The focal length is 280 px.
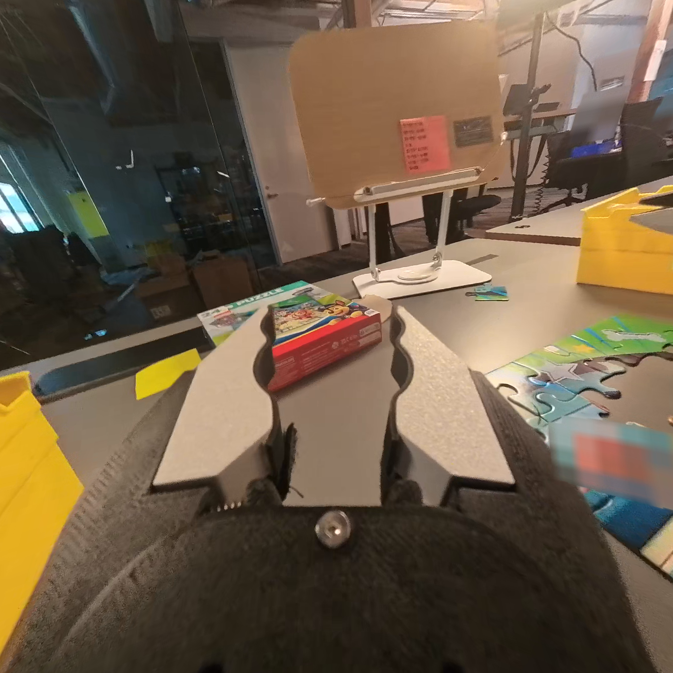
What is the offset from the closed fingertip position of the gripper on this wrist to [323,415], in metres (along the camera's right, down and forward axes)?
(-0.012, 0.086, 0.103)

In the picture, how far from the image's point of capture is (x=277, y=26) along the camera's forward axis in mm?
3077

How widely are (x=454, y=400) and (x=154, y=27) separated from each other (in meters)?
4.394

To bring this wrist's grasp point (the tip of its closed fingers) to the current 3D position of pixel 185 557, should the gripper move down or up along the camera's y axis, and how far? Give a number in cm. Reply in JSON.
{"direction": "down", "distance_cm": 5.1}

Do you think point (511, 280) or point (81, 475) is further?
point (511, 280)

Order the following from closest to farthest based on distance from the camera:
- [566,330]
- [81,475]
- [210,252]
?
1. [81,475]
2. [566,330]
3. [210,252]

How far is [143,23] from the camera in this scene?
2.902 m

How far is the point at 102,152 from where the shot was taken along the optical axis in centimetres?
359.5

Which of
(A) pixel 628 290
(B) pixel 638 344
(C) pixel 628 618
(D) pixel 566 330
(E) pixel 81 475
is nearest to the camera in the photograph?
(C) pixel 628 618

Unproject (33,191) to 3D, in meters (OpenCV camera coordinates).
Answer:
(-3.887, -1.866, 3.626)

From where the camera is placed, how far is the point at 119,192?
12.384 feet

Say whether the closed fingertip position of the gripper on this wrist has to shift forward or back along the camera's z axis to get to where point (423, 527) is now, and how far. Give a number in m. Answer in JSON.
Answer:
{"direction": "back", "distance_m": 0.102}

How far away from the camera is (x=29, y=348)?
2.655m

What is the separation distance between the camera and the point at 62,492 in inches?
7.70

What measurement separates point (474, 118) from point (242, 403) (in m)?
0.591

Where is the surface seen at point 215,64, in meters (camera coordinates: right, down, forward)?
(-1.366, -3.057, 3.175)

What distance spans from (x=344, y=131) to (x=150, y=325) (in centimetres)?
291.8

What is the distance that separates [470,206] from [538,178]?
2.428 meters

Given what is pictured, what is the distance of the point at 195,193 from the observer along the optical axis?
393.5cm

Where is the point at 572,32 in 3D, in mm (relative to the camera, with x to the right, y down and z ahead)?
(3871, -4993, 4636)

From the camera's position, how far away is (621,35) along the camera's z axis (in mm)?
4285

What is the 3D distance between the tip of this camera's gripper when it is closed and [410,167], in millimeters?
409

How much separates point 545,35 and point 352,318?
24.516 ft

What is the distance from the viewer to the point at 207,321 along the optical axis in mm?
393

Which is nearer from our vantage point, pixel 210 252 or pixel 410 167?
pixel 410 167

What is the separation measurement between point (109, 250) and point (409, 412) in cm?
513.7

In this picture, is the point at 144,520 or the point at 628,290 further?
the point at 628,290
